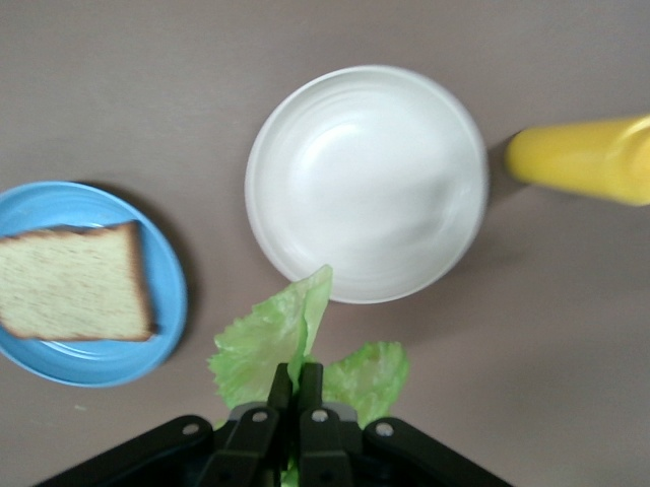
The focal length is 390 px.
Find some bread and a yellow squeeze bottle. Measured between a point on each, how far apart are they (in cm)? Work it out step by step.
Bread: pixel (73, 284), depth ≈ 34.8 cm
Yellow squeeze bottle: pixel (599, 159), depth ≈ 21.8 cm
Gap across the image ≈ 38.8 cm
Depth gap = 34.8 - 21.8 = 13.0 cm
Straight-line distance = √(gap across the image² + depth gap²) = √(38.8² + 13.0²) = 40.9 cm
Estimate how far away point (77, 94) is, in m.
0.336
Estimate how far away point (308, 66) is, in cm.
32.9
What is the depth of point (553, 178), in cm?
27.9
